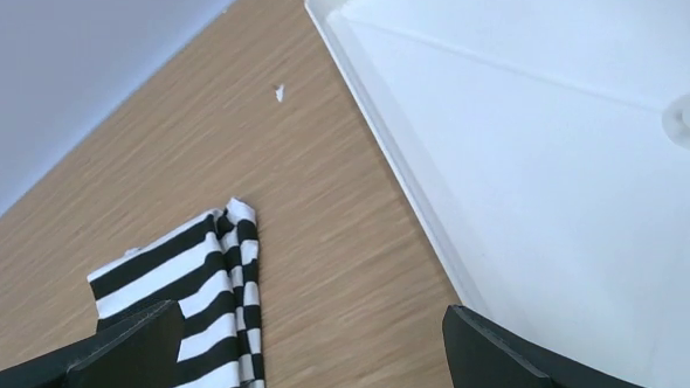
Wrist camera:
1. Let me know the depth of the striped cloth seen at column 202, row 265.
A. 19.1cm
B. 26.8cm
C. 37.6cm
C. 37.6cm
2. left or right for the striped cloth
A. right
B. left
B. left
